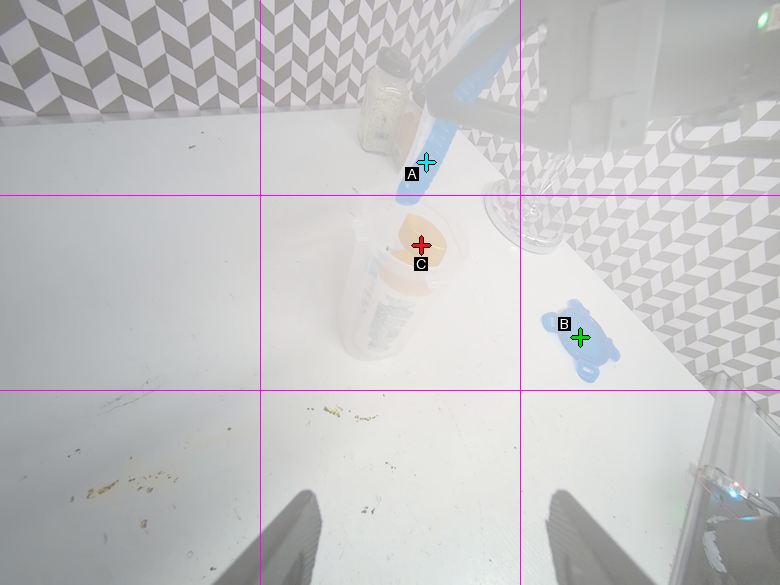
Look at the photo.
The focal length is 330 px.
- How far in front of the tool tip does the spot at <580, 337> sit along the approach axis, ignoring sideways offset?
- 32.7cm
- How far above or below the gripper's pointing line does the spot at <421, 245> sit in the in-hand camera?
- 2.0cm up
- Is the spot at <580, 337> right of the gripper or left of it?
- right
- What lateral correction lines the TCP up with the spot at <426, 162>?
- 0.5cm right
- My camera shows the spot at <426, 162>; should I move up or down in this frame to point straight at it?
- up
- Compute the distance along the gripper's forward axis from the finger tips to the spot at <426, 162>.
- 16.2cm
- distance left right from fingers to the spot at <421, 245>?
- 0.2cm right
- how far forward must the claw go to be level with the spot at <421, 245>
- 17.7cm
